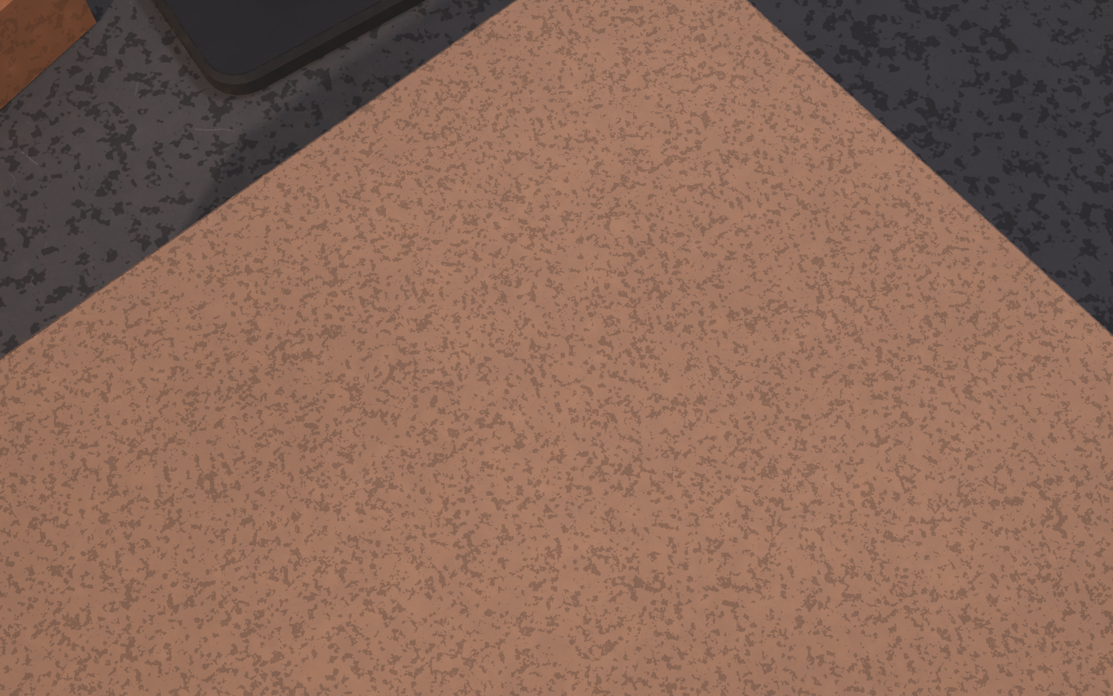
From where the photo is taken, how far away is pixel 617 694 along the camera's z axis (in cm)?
23.9

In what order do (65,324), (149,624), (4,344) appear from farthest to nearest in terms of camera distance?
(4,344) > (65,324) > (149,624)

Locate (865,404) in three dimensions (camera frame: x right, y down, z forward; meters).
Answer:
(0.057, 0.010, 0.259)

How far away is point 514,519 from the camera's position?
25.0 centimetres

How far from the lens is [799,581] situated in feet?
0.809

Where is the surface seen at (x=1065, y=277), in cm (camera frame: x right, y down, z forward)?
(12.6, -1.7, 35.0)

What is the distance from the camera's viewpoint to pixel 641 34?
29.0cm

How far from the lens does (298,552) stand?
0.812 feet

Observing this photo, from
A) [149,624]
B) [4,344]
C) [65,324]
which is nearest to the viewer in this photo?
[149,624]

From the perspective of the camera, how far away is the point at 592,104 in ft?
0.931

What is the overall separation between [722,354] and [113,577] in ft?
0.379

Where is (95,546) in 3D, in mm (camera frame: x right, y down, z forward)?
(-81, 35, 248)

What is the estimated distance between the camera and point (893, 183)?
0.277m

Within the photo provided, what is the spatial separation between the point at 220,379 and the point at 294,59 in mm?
132

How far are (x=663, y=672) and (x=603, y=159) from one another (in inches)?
3.95

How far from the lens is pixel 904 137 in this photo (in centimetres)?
36.5

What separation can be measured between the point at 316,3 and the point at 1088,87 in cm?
20.3

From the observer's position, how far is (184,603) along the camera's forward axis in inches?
9.60

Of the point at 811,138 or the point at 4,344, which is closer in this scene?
the point at 811,138

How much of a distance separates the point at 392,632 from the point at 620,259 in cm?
8.2

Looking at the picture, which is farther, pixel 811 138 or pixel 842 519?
pixel 811 138

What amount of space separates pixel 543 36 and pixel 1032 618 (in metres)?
0.146
